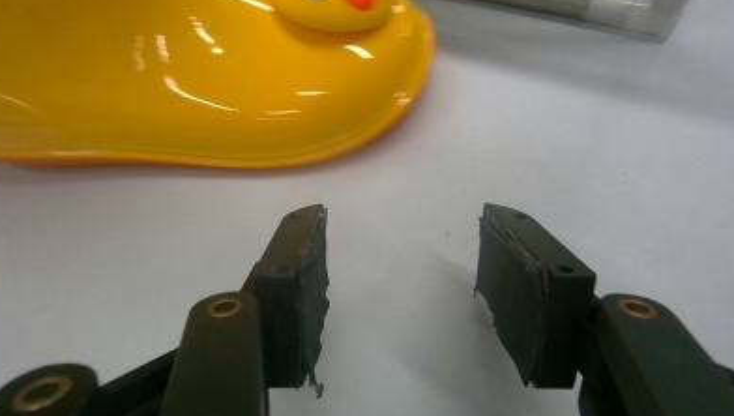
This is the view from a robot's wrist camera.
(1) how far behind the surface at (592, 298), depth-wise, is the surface at (62, 235) (inches)?
Solution: roughly 3 inches
(2) how far behind the surface at (508, 223), depth-wise, is the surface at (246, 57) (inches)?
Solution: roughly 3 inches
(3) how far behind the surface at (536, 403), depth-wise, is the surface at (55, 188) (inches)?
Solution: roughly 3 inches
